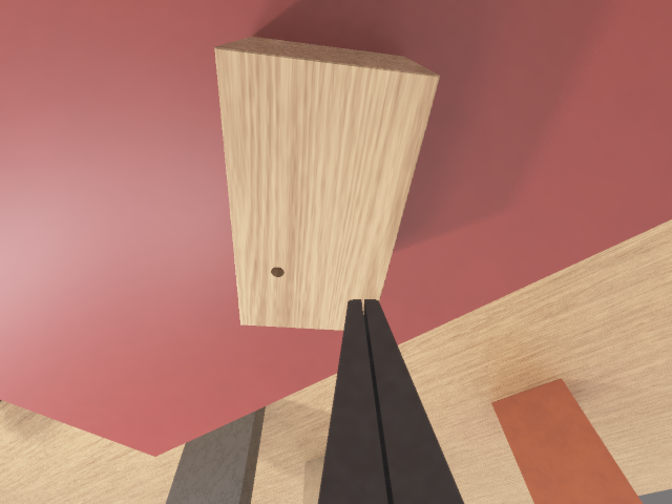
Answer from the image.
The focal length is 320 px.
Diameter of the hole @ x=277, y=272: 0.7 centimeters
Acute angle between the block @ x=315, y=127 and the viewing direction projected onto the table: 8°
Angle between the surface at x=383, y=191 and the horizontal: 0°
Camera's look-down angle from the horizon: 54°
